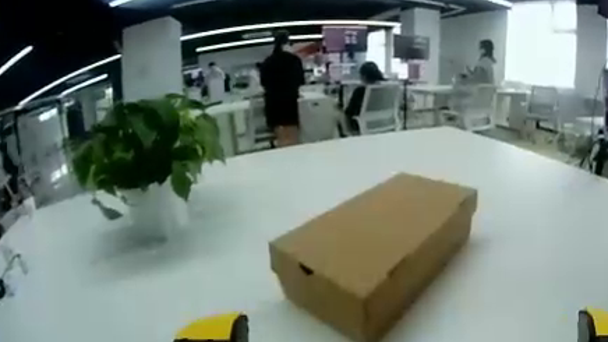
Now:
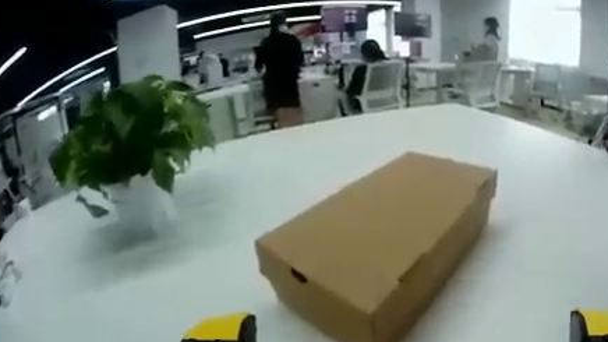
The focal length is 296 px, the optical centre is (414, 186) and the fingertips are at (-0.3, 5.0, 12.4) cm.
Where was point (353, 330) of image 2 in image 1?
[349, 315]
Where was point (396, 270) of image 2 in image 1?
[385, 266]
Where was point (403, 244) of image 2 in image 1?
[392, 247]
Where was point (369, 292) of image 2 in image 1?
[364, 281]
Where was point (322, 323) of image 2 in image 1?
[321, 312]
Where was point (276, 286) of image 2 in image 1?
[283, 281]
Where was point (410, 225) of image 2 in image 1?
[399, 233]
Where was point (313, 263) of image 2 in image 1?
[317, 259]
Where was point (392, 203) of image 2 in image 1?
[384, 215]
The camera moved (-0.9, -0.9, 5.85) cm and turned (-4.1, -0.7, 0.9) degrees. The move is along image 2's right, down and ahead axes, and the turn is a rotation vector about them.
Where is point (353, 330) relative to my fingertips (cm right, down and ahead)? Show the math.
In image 1: (349, 315)
Lens distortion: significant, but it mostly cancels in the depth
Corrected for the turn = (349, 315) rotated by (4.1, 0.7, -0.9) degrees = (356, 291)
Parallax in y = 291 - 330 = -39 px
Pixels from centre = 291 - 186 = 105 px
Depth = (focal length · move down - pixels from centre · move ahead) / parallax = (296 · (-0.9) - 105 · 5.85) / (-39) = (-266.4 - 614.25) / (-39) = -880.65 / (-39) = 22.6 cm
Right of the camera ≈ -5.1 cm
Down from the camera ≈ 12.2 cm
From the fingertips = (right, down, depth) - fingertips = (-5.1, 12.2, 22.6) - (-0.3, 5.0, 12.4) = (-4.8, 7.2, 10.2) cm
Between the fingers? no
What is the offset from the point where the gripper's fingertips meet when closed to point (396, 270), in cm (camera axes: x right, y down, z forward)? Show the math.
In image 1: (385, 266)
Lens distortion: small
Corrected for the turn = (385, 266) rotated by (4.1, 0.7, -0.9) degrees = (390, 244)
Parallax in y = 244 - 270 = -26 px
Pixels from centre = 244 - 186 = 58 px
Depth = (focal length · move down - pixels from centre · move ahead) / parallax = (296 · (-0.9) - 58 · 5.85) / (-26) = (-266.4 - 339.3) / (-26) = -605.7 / (-26) = 23.3 cm
Right of the camera ≈ -1.4 cm
Down from the camera ≈ 6.8 cm
From the fingertips = (right, down, depth) - fingertips = (-1.4, 6.8, 23.3) - (-0.3, 5.0, 12.4) = (-1.1, 1.8, 10.9) cm
Between the fingers? no
